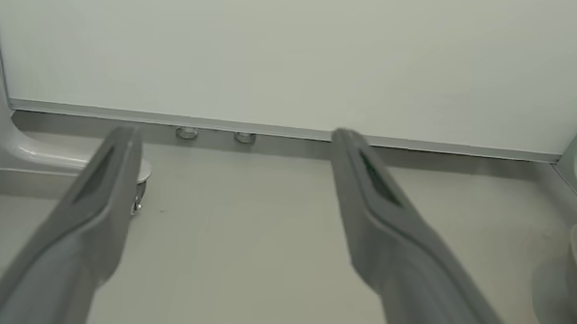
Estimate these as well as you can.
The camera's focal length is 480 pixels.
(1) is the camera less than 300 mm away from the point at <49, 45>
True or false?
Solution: False
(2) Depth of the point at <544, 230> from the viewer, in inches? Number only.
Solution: 33.4
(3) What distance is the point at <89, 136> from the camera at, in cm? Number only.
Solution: 75.6
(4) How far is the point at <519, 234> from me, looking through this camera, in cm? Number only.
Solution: 82.5
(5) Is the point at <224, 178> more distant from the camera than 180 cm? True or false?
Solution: False
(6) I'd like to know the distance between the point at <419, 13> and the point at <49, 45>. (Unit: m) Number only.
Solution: 0.517
